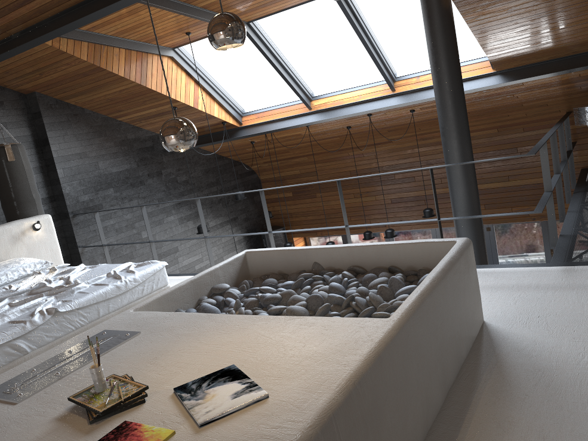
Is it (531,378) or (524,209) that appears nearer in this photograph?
(531,378)

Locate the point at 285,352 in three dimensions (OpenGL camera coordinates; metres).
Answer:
(-0.04, -0.56, -2.23)

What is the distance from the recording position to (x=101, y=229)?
23.8 ft

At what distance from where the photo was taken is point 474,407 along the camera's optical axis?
2579 millimetres

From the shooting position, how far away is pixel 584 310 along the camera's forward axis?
338cm

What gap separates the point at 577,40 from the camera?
563 cm

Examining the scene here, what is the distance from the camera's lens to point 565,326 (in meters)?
3.22

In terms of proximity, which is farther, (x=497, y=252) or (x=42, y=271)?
(x=497, y=252)

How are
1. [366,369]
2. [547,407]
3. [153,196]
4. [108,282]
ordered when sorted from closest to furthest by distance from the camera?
[366,369], [547,407], [108,282], [153,196]

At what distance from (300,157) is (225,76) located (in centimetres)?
286

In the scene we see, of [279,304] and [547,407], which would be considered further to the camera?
[279,304]

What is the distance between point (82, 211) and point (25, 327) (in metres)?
4.49

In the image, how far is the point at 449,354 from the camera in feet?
9.23

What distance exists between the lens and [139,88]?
695 cm

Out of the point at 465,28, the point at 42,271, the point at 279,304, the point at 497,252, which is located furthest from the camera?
the point at 497,252

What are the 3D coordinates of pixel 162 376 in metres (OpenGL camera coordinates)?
(-0.56, -0.66, -2.24)

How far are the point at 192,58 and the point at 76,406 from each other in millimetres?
6294

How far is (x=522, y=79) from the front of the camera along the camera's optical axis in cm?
622

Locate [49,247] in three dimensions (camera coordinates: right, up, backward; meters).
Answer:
(-2.59, -0.29, -5.61)

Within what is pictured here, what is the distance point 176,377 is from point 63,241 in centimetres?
596

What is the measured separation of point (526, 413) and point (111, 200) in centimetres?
680

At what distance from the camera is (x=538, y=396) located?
2566 millimetres

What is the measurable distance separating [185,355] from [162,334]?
15.6 inches
